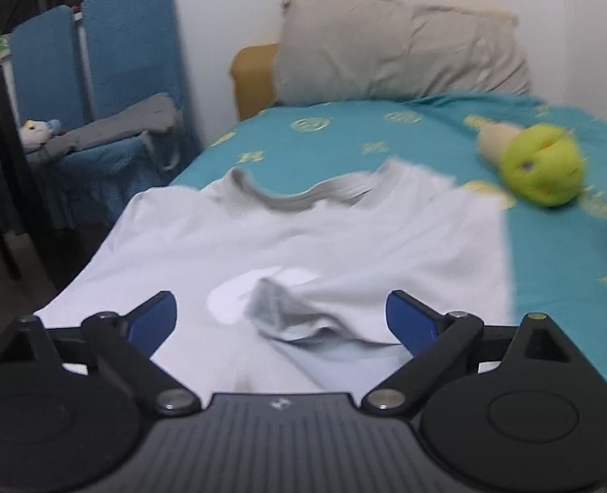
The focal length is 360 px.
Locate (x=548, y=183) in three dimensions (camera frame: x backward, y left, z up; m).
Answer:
(-0.374, -0.313, 0.071)

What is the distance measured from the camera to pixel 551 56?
88.8cm

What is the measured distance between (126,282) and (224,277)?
110 mm

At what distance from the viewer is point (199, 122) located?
3.841 ft

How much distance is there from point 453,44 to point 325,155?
0.526 m

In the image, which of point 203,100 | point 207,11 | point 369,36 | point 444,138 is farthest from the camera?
point 203,100

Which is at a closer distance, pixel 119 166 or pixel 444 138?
pixel 444 138

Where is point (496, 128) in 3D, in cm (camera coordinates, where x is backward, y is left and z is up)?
(-45.9, -29.1, 16.8)

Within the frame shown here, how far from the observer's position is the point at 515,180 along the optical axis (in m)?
0.412

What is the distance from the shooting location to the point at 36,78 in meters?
0.997

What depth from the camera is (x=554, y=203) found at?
0.373 meters

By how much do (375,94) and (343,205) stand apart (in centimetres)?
56.9

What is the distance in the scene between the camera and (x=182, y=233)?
0.390 meters

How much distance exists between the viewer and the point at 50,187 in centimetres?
81.1

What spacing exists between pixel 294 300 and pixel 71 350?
0.146m

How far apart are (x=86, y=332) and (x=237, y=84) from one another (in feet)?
3.359

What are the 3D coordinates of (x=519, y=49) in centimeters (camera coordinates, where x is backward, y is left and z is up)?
(-75.5, -61.6, 52.4)

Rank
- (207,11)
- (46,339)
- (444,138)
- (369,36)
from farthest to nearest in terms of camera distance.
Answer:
1. (207,11)
2. (369,36)
3. (444,138)
4. (46,339)

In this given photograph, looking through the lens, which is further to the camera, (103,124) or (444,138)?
(103,124)

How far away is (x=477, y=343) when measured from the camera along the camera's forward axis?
0.084 meters

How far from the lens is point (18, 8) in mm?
981

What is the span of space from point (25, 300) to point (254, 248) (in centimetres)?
114.2
